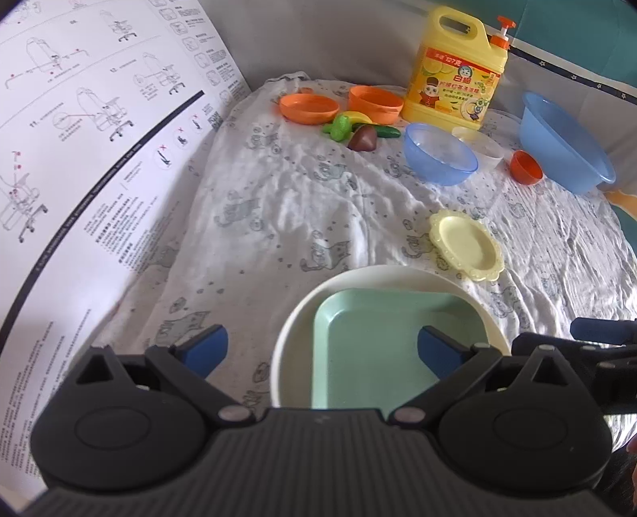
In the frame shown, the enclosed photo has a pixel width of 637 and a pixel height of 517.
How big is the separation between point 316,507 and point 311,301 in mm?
182

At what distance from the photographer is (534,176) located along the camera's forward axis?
40.1cm

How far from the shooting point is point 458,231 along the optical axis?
303mm

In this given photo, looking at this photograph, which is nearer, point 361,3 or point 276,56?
point 361,3

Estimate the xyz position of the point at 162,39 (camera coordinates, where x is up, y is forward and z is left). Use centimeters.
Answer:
(34.7, 32.8, 24.9)

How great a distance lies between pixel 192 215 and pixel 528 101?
0.62 metres

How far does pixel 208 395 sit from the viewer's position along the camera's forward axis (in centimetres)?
6.8

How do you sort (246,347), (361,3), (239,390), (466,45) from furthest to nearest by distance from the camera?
(361,3) → (466,45) → (246,347) → (239,390)

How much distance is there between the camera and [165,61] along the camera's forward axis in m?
0.33

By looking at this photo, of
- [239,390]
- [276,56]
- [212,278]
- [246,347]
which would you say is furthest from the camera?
[276,56]

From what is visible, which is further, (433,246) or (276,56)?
(276,56)

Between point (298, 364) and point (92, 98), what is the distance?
1.157 feet

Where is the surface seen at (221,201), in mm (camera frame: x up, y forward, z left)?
(60, 299, 102)

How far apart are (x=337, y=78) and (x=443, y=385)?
0.64m

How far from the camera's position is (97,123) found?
23.5cm

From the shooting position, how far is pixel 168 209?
1.019 feet

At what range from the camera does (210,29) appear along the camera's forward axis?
1.513ft

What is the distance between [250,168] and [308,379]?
252 mm

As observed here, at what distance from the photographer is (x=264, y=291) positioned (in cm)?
24.3

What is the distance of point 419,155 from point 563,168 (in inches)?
14.23

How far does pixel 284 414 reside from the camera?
61 millimetres

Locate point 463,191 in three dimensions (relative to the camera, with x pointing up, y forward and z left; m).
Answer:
(0.091, 0.362, -0.196)

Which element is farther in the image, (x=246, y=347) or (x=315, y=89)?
(x=315, y=89)
